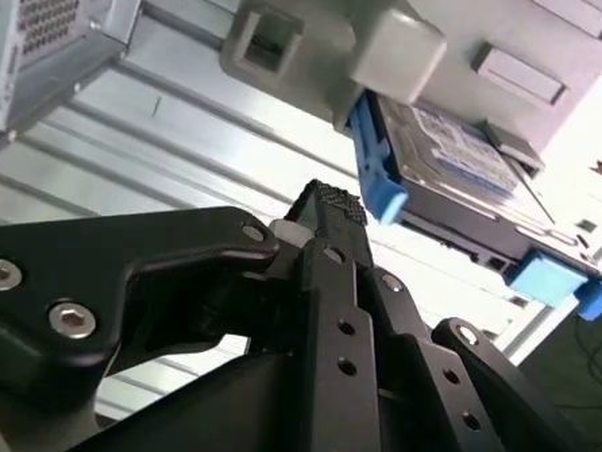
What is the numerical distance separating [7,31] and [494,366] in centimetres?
17.5

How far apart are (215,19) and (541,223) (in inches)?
8.86

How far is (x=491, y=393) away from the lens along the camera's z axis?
0.341 ft

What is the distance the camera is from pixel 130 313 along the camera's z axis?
0.298ft

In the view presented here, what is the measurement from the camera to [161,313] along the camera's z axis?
0.325 ft

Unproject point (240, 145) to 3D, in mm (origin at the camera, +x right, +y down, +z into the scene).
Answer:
(-42, -56, 375)

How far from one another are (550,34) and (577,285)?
17.0 cm

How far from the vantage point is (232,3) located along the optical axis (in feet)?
1.08

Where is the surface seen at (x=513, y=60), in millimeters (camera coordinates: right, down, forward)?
(127, -99, 325)

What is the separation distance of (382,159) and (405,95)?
3.2cm

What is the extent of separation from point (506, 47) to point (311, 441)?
320 millimetres

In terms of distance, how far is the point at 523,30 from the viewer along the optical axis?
0.32 m

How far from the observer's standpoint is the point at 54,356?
0.210 ft

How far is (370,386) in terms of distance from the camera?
0.265ft

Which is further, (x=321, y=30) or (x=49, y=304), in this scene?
(x=321, y=30)

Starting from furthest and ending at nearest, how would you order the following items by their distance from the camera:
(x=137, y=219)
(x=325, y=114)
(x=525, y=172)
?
(x=325, y=114) → (x=525, y=172) → (x=137, y=219)

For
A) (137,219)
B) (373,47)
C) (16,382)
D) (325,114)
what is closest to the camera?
(16,382)

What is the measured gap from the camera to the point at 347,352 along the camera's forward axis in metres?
0.09

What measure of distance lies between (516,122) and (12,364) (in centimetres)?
34.6

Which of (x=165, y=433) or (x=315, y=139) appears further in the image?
(x=315, y=139)

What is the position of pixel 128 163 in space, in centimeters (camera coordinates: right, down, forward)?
(-12.4, -4.4, 38.5)

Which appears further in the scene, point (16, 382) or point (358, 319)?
point (358, 319)

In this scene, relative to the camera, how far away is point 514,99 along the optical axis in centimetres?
34.3
